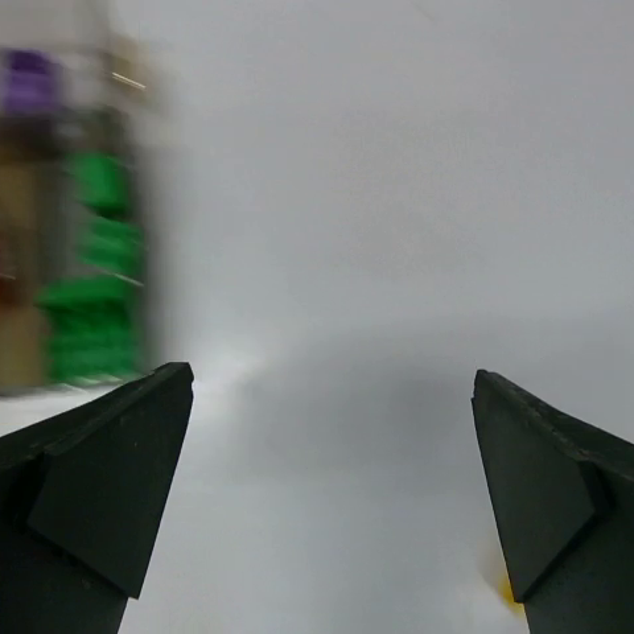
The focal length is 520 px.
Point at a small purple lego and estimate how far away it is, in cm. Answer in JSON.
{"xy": [28, 89], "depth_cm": 34.4}
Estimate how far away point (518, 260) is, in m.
0.38
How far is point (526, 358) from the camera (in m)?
0.37
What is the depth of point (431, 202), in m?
0.38
